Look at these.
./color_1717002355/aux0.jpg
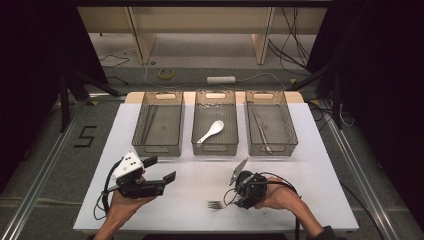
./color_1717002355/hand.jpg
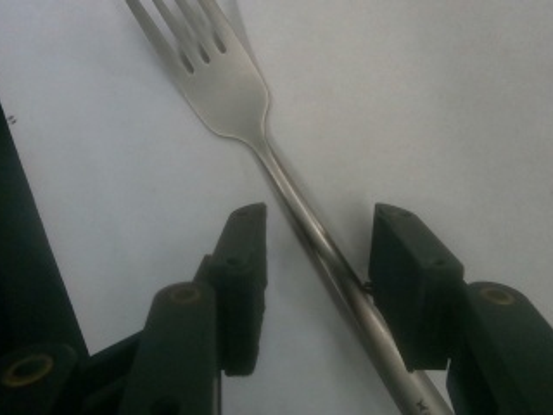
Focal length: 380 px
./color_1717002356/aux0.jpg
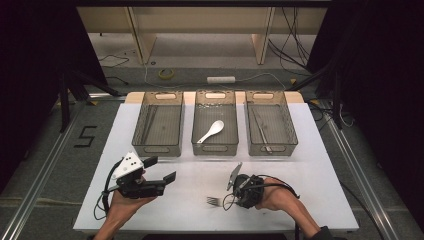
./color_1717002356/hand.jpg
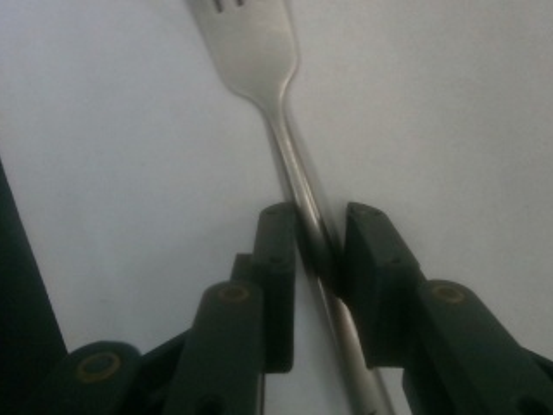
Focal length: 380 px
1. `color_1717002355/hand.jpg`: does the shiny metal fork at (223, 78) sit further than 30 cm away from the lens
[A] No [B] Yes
A
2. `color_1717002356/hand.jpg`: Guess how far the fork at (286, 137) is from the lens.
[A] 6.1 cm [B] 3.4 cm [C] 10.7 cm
C
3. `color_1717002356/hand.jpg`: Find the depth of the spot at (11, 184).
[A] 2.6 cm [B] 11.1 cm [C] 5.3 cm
B
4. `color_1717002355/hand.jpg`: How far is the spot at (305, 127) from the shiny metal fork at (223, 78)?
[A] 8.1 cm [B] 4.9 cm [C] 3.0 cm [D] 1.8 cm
C
